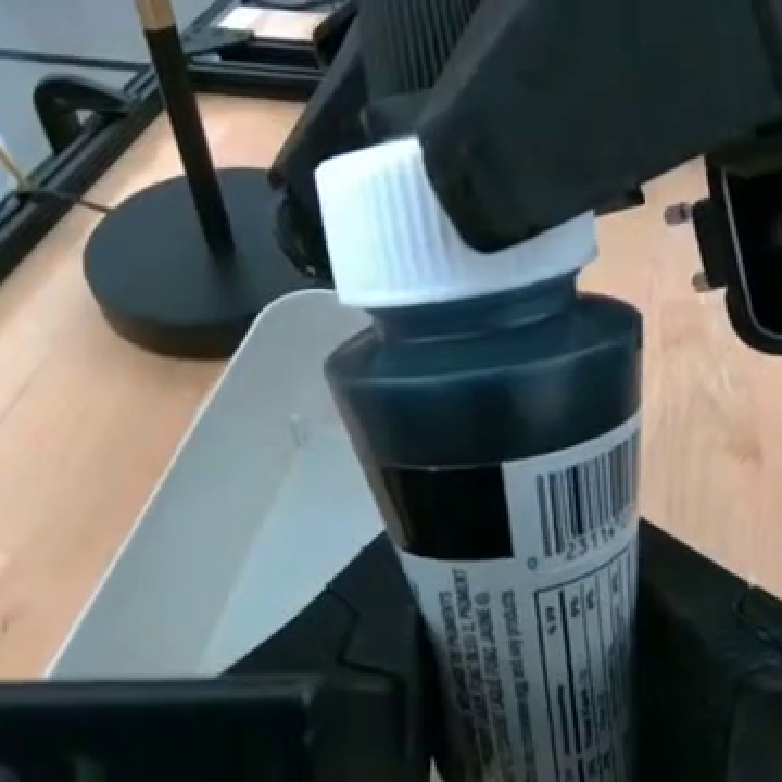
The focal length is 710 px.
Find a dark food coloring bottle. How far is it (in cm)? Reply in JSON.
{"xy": [487, 376], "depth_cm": 6.1}
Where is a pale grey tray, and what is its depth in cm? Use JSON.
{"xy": [259, 518], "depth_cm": 30.7}
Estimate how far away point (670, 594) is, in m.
0.073
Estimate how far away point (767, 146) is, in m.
0.129
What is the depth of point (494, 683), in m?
0.073
